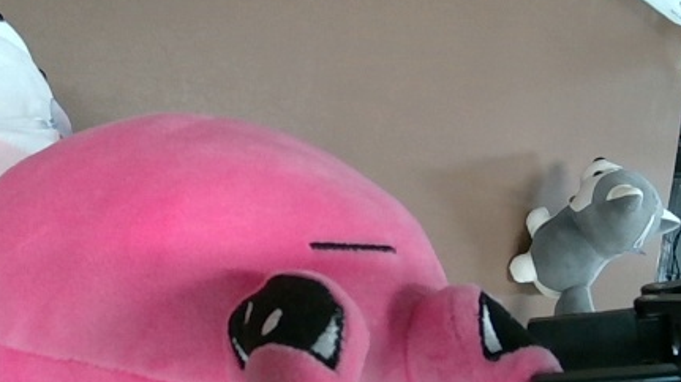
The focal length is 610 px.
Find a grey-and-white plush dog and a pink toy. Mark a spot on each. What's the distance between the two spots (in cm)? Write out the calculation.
Grey-and-white plush dog: at (615, 212), depth ≈ 73.5 cm
Pink toy: at (173, 281), depth ≈ 16.3 cm
Gap in the image plane ≈ 36.6 cm
Depth gap = 73.5 − 16.3 = 57.2 cm
Straight-line distance = √(gap in the image plane² + depth gap²) = √(36.6² + 57.2²) = 67.9 cm
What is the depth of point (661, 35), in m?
1.035
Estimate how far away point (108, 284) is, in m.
0.161
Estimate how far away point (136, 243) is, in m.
0.162
